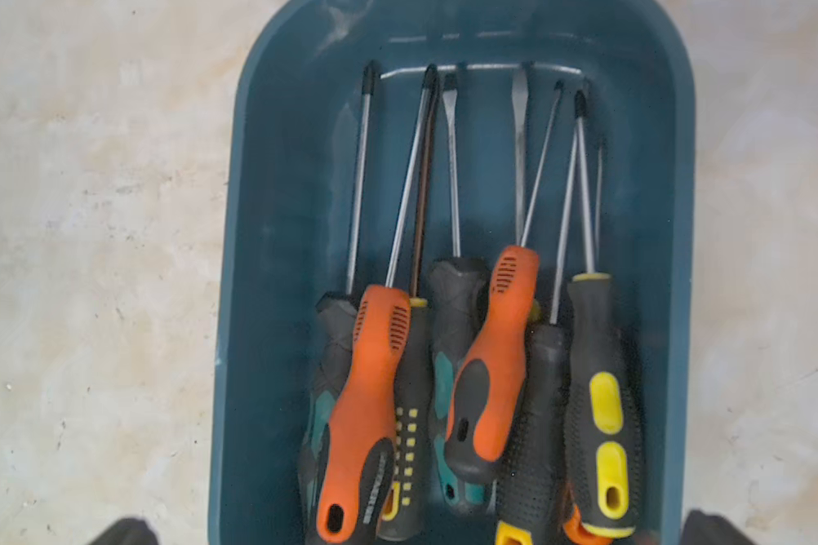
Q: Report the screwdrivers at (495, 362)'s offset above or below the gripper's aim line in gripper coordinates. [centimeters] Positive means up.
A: -5.5
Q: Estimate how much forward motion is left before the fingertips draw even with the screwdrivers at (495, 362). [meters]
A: 0.102
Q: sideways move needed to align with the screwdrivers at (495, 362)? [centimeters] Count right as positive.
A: +2.7
